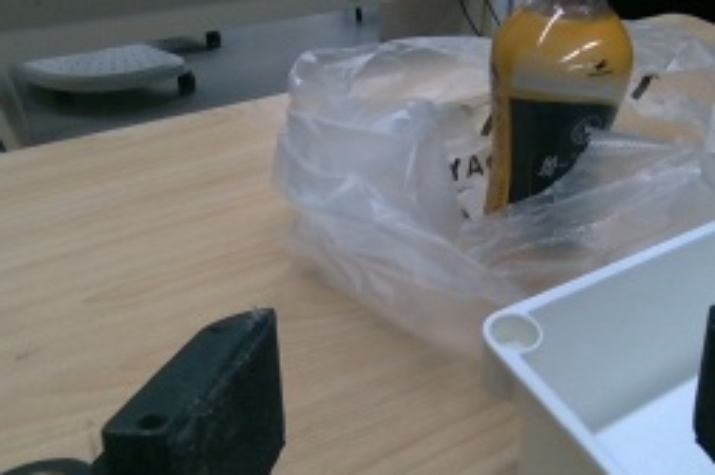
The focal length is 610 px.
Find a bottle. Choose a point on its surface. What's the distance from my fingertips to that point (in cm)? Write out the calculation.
Where the fingertips would meet: at (483, 346), depth ≈ 11.2 cm
Bottle: at (560, 60), depth ≈ 23.3 cm
Ahead = object depth - fingertip depth = 23.3 - 11.2 = 12.1 cm
Right of the fingertips ≈ 4.1 cm
Down from the fingertips ≈ -10.2 cm
Total distance = sqrt(ahead^2 + right^2 + down^2) = sqrt(12.1^2 + 4.1^2 + (-10.2)^2) = 16.3 cm
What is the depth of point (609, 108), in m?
0.25
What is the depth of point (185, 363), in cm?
8.1
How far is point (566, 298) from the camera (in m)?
0.21
